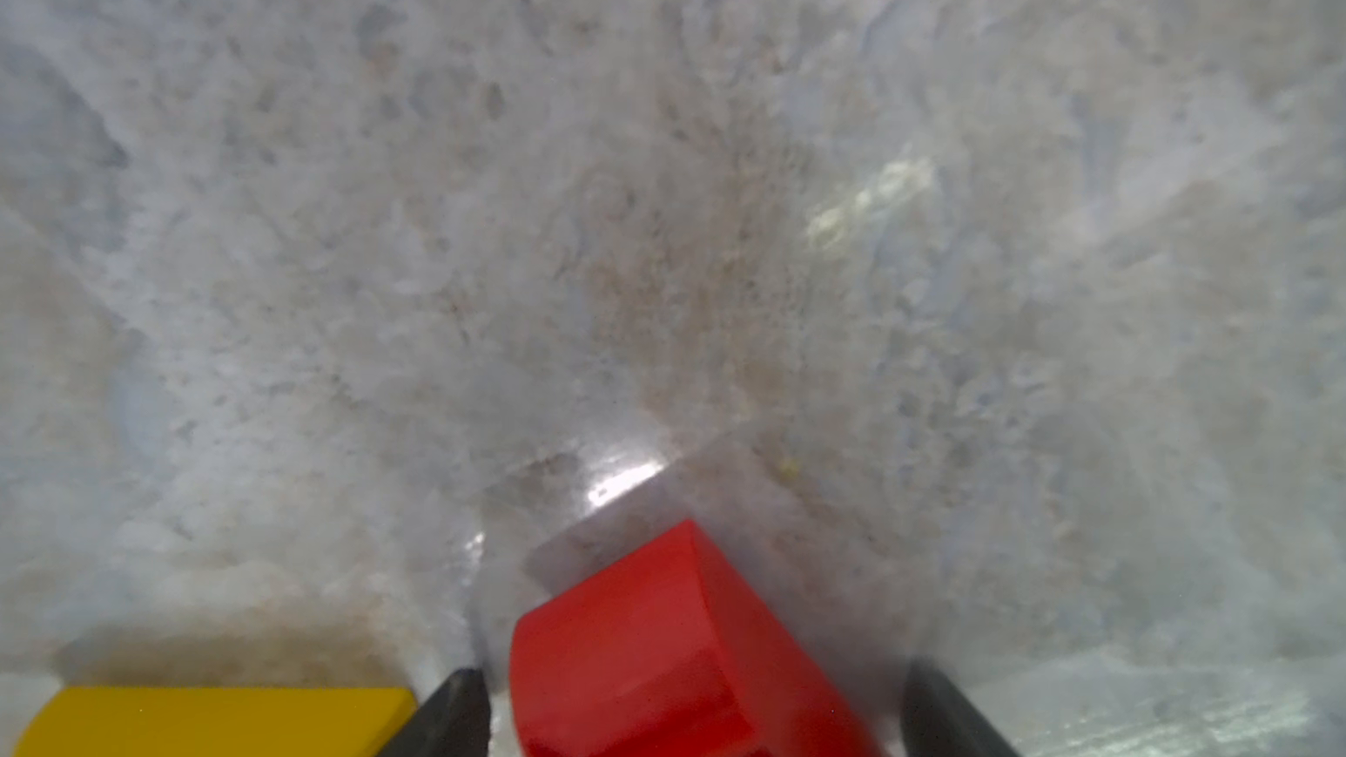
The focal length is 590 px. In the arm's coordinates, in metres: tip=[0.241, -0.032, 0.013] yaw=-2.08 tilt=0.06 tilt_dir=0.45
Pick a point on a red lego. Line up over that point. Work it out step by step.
Red lego: pixel (697, 706)
Going straight down, the gripper lands at: (691, 703)
Gap right in the image: about 0.001 m
Gap up in the image: about 0.022 m
Image right, in the arm's axes = (cos(yaw), sin(yaw)) = (cos(-2.08), sin(-2.08)) = (-0.487, -0.873)
Image up, in the arm's axes = (-sin(yaw), cos(yaw)) = (0.873, -0.487)
Move = gap right * image right + gap up * image up = 0.001 * (-0.487, -0.873) + 0.022 * (0.873, -0.487) = (0.019, -0.012) m
Goal = tip + move = (0.241, -0.032) + (0.019, -0.012) = (0.260, -0.044) m
Distance to move = sqrt(0.019^2 + (-0.012)^2) = 0.022 m
Already lined up (within 0.02 m)? 0.022 >= 0.02, so no
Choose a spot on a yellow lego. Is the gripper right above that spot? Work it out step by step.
Yellow lego: pixel (199, 753)
Going straight down, the gripper lands at: (691, 703)
Gap right in the image: about -0.077 m
Gap up in the image: about -0.005 m
Image right, in the arm's axes = (cos(yaw), sin(yaw)) = (cos(-2.08), sin(-2.08)) = (-0.487, -0.873)
Image up, in the arm's axes = (-sin(yaw), cos(yaw)) = (0.873, -0.487)
Move = gap right * image right + gap up * image up = -0.077 * (-0.487, -0.873) + (-0.005) * (0.873, -0.487) = (0.033, 0.070) m
Goal = tip + move = (0.241, -0.032) + (0.033, 0.070) = (0.274, 0.038) m
Distance to move = sqrt(0.033^2 + 0.070^2) = 0.077 m
Lined up (within 0.02 m)? 0.077 >= 0.02, so no
